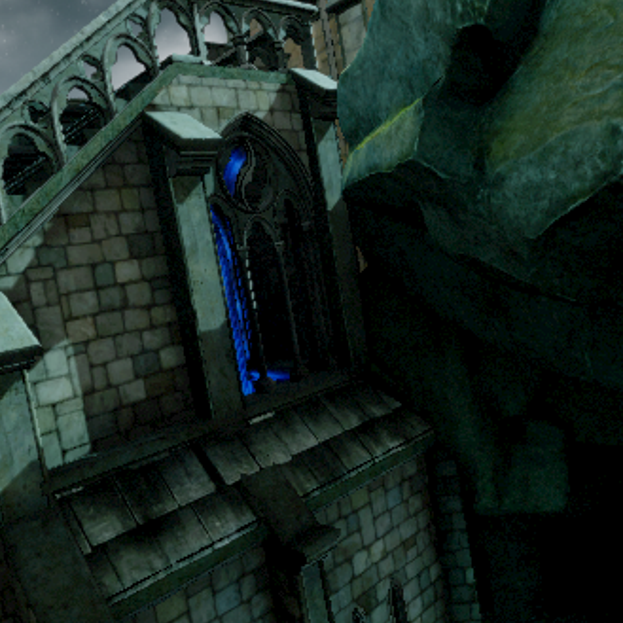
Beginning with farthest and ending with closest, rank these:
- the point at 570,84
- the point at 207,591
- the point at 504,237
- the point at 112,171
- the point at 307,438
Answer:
the point at 307,438, the point at 112,171, the point at 207,591, the point at 504,237, the point at 570,84

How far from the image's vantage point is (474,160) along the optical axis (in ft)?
20.7

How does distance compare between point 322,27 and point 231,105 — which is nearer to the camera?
point 231,105

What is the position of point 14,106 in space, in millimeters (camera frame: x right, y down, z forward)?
(-3692, -2534, 7060)

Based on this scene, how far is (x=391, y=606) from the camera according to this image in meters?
10.2

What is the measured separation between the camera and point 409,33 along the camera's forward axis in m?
6.57

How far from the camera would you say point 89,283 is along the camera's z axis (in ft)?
25.5

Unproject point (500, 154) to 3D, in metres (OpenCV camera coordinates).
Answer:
(1.73, -1.49, 6.05)

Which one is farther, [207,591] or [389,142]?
[207,591]

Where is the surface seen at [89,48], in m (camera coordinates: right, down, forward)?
(-3.04, -3.58, 7.91)

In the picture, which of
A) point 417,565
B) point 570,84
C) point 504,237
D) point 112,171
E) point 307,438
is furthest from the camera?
point 417,565

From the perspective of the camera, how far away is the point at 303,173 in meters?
10.7

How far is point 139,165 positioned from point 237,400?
3714 mm

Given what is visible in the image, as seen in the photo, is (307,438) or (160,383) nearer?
(160,383)

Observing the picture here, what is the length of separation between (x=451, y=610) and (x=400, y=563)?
1.79m

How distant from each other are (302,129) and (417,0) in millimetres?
4691

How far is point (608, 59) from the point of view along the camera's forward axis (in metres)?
5.13

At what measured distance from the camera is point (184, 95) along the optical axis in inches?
350

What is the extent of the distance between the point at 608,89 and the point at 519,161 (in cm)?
93

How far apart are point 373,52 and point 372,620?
841 centimetres

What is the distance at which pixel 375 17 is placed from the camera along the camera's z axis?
727 centimetres

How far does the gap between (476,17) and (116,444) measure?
20.9 feet

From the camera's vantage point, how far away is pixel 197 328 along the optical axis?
27.8 ft
